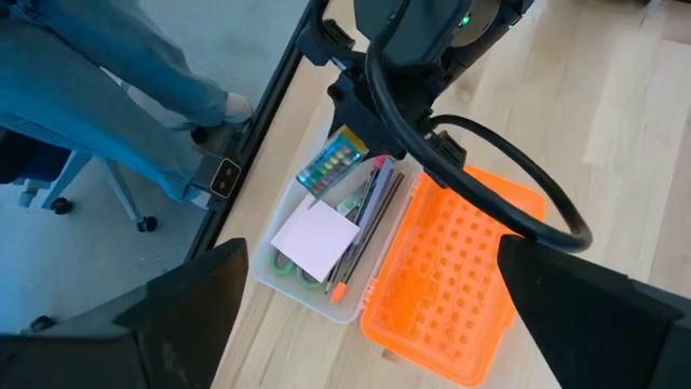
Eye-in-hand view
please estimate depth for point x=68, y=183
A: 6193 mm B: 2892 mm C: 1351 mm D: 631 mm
C: 1351 mm
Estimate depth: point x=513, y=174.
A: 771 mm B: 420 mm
B: 420 mm
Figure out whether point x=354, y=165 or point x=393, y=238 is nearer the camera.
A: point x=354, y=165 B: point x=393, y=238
A: point x=354, y=165
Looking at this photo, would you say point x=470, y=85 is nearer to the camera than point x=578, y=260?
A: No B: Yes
A: No
